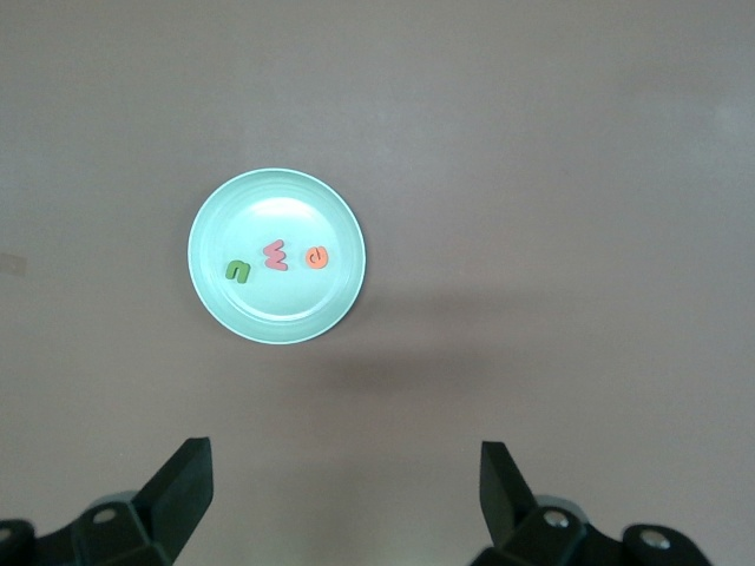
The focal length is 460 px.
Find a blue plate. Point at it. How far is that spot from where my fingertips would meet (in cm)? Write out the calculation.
Where the fingertips would meet: at (350, 451), depth ≈ 16.4 cm
Blue plate: at (276, 242), depth ≈ 52.8 cm
Ahead = object depth − fingertip depth = 52.8 − 16.4 = 36.4 cm
Right of the fingertips ≈ -10.9 cm
Down from the fingertips ≈ -10.9 cm
Straight-line distance = √(ahead² + right² + down²) = √(36.4² + (-10.9)² + (-10.9)²) = 39.5 cm
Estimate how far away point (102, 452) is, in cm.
57.3
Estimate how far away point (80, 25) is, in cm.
49.5
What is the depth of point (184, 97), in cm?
50.8
